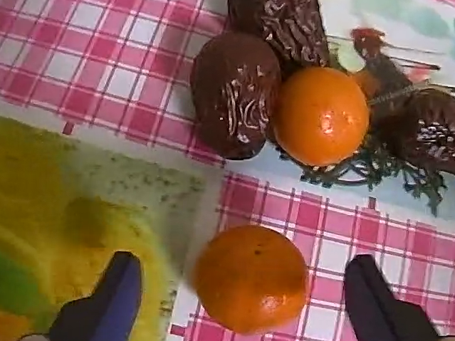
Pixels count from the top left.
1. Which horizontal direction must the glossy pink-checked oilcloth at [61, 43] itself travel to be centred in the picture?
right
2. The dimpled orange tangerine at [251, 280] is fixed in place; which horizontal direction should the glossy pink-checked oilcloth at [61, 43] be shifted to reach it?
right
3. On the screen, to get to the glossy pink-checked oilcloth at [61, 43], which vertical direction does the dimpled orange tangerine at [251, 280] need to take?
up
